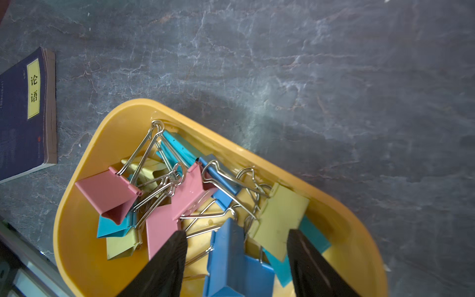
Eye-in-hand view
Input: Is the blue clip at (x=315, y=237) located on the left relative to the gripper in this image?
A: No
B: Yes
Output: A
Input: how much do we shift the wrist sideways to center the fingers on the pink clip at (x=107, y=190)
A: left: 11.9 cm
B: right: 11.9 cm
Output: A
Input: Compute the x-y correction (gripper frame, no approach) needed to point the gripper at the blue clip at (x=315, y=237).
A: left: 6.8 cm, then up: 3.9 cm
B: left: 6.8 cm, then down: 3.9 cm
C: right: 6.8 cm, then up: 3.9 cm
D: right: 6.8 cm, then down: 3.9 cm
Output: D
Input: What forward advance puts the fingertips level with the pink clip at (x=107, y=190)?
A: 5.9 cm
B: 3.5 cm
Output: A
